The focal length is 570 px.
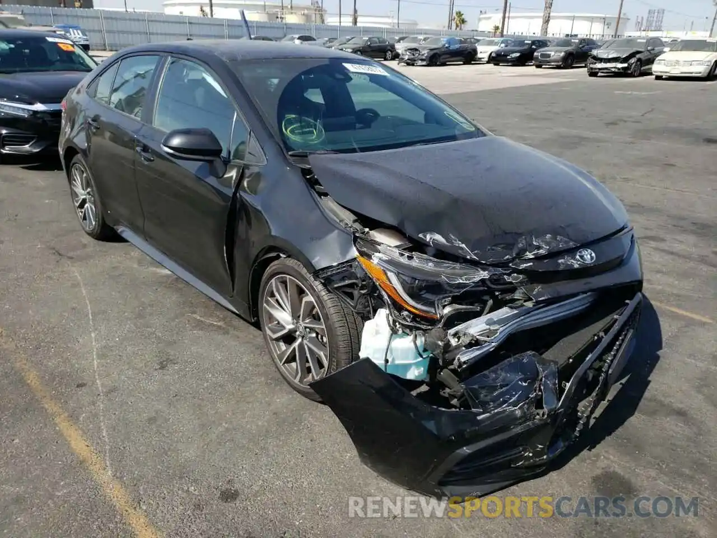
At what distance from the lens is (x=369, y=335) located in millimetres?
2301

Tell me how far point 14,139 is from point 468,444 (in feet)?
23.4

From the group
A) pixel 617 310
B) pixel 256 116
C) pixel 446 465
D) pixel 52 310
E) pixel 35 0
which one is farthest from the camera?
pixel 35 0

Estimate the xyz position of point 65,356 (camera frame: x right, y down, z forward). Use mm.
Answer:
(-1692, 503, 3285)

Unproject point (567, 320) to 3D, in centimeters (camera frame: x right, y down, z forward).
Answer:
(87, 21, 238)

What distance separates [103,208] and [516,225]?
11.3 feet

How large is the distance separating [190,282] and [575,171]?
242 cm

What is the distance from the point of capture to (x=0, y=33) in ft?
26.3

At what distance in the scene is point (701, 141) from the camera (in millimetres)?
9961

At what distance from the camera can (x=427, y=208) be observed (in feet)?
8.03

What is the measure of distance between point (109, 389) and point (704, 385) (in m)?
3.21

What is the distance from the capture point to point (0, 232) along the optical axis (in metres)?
5.19

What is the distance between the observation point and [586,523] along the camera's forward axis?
2242mm

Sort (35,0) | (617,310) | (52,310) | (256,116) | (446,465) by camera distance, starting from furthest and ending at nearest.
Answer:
(35,0) → (52,310) → (256,116) → (617,310) → (446,465)

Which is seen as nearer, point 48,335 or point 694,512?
point 694,512

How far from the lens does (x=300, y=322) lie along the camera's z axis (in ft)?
9.31

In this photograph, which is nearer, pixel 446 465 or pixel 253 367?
pixel 446 465

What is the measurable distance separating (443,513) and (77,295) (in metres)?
3.01

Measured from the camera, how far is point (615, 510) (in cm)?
231

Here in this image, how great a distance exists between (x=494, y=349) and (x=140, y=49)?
350 cm

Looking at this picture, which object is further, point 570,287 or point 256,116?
point 256,116

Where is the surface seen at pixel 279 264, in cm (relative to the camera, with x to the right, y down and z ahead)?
(-39, -2, 278)

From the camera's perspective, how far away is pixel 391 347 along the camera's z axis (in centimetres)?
224
